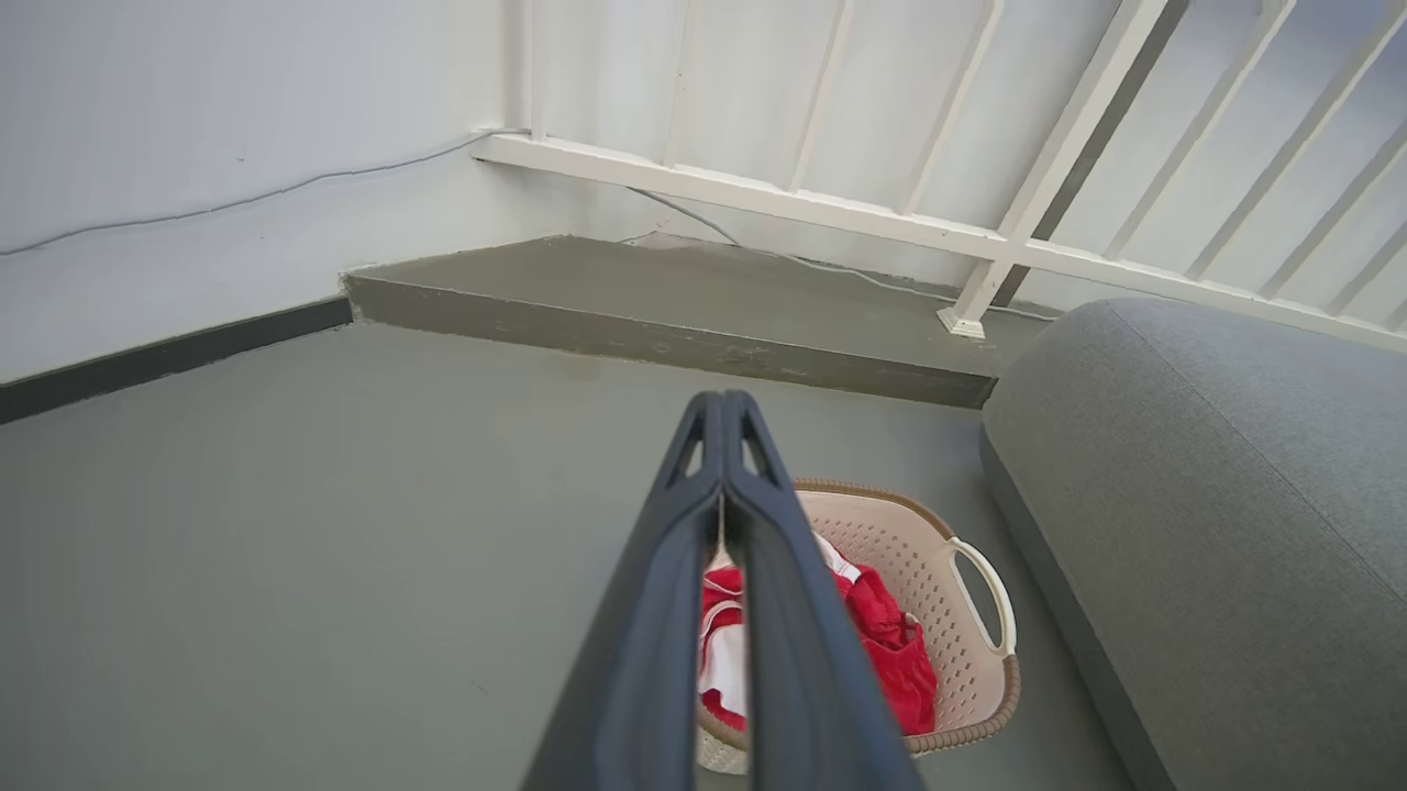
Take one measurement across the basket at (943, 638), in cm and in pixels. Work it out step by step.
True span ≈ 21.7 cm
Opposite edges: (878, 488), (986, 737)
Apparent span = √((986 − 878)² + (737 − 488)²) = 271 px
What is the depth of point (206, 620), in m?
0.440
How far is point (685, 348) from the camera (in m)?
0.824
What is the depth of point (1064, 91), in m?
0.946
